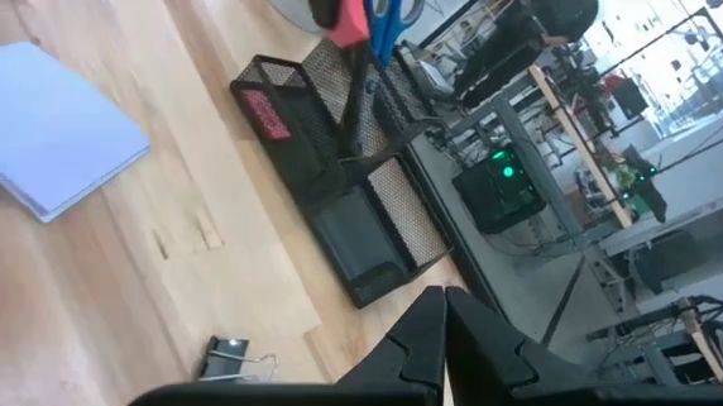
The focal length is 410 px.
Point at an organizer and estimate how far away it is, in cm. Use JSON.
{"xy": [373, 223], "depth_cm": 38.8}
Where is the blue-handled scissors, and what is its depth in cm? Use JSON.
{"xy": [387, 20], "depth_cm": 33.4}
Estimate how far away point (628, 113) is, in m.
3.158
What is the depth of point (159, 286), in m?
0.212
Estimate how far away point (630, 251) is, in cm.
425.3
